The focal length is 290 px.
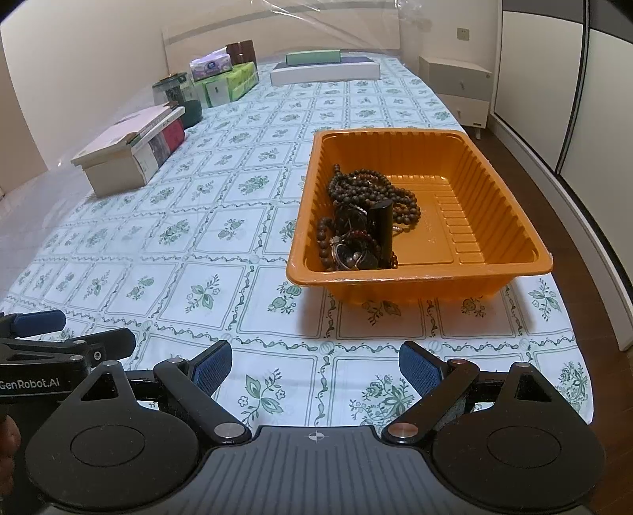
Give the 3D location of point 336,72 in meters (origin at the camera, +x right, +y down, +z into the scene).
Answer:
(0.066, -0.640, 0.782)

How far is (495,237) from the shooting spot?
0.252m

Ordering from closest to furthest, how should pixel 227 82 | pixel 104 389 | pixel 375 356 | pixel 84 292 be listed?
pixel 104 389, pixel 375 356, pixel 84 292, pixel 227 82

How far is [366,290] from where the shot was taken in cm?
22.9

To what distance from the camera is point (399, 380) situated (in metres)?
0.201

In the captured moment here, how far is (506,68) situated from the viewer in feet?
4.020

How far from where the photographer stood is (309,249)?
0.228 metres

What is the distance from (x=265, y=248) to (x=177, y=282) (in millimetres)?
104

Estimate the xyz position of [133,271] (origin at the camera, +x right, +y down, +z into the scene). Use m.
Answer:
(-0.225, -0.003, 0.317)

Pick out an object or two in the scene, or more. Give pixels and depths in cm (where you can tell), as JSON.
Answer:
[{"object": "flat white rectangular box", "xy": [325, 73], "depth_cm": 78.7}, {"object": "pale green box", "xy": [313, 58], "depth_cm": 83.0}, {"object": "dark glass jar", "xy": [174, 93]}, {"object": "dark wooden floor", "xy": [554, 222], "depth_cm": 101.6}, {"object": "pink-and-white tissue packet", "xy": [212, 63], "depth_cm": 73.3}, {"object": "cream bedside cabinet", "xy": [459, 89], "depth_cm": 132.4}]

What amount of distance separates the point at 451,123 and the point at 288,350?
1.849 feet

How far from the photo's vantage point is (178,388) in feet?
0.234

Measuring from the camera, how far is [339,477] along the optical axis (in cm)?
4.3

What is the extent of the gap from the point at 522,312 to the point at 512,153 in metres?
1.730

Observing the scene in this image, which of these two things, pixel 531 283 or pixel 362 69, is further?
pixel 362 69

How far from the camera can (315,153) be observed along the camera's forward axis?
0.325 meters

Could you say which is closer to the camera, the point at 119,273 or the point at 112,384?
the point at 112,384

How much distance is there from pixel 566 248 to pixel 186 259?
1.352 metres
